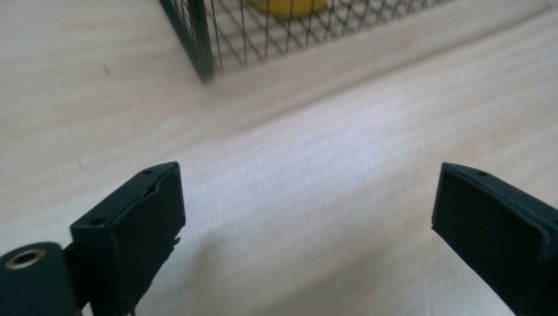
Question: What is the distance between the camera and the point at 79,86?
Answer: 14.9 cm

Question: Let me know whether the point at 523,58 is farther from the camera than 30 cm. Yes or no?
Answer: No

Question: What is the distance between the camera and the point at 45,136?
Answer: 13.3 cm

